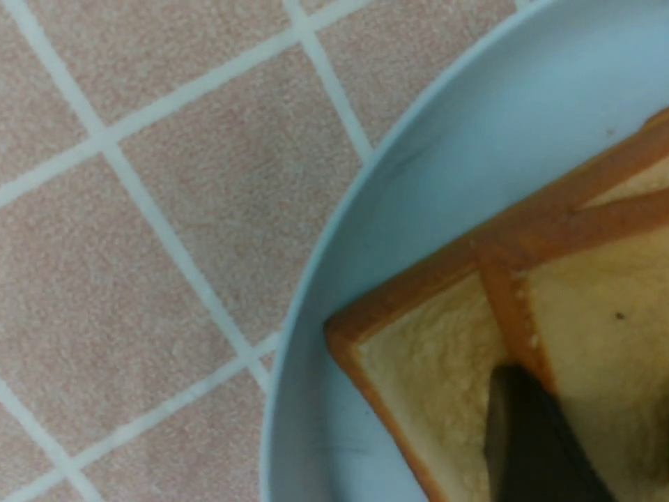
From the viewpoint of this photo, pixel (202, 192) is 12 cm away.
The distance from the camera to pixel (461, 383) is 13 cm.
Pixel (238, 256) lies at roughly 12 cm from the camera.
